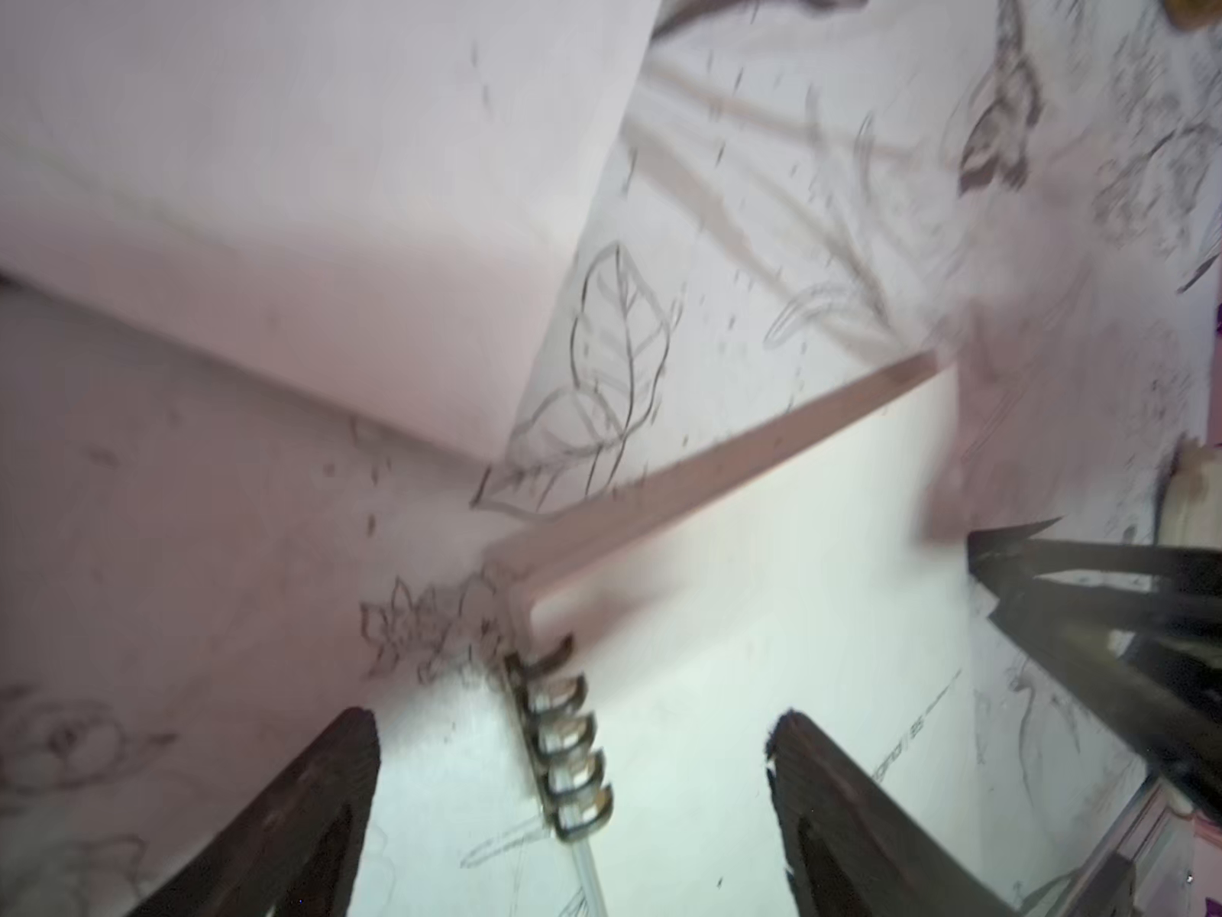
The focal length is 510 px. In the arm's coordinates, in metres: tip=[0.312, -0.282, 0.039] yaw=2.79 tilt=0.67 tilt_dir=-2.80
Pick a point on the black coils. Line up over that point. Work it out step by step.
Black coils: pixel (566, 754)
Going straight down, the gripper lands at: (527, 687)
Gap right in the picture ≈ 0.008 m
Gap up in the picture ≈ -0.017 m
Picture right, in the arm's axes = (cos(yaw), sin(yaw)) = (cos(2.79), sin(2.79)) = (-0.939, 0.344)
Picture up, in the arm's axes = (-sin(yaw), cos(yaw)) = (-0.344, -0.939)
Move = gap right · picture right + gap up · picture up = 0.008 · (-0.939, 0.344) + (-0.017) · (-0.344, -0.939) = (-0.002, 0.019) m
New position = tip + move = (0.312, -0.282) + (-0.002, 0.019) = (0.310, -0.263) m
Length of the move = √((-0.002)² + 0.019²) = 0.019 m
Already lined up (within 0.02 m)? 0.019 < 0.02, so yes
